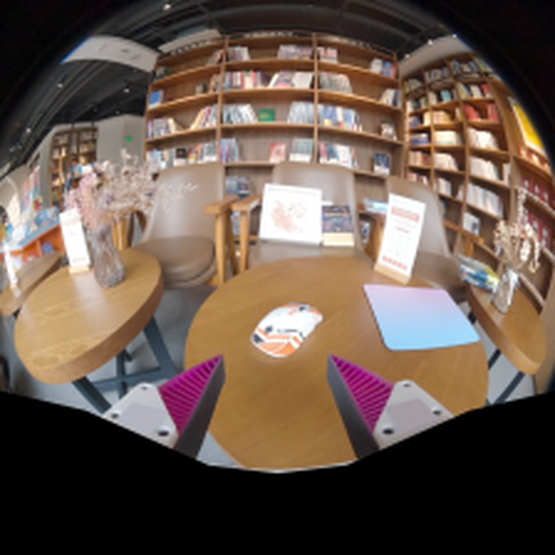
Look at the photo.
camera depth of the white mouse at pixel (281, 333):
302 mm
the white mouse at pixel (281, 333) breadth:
63 mm
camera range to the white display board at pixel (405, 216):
455 mm
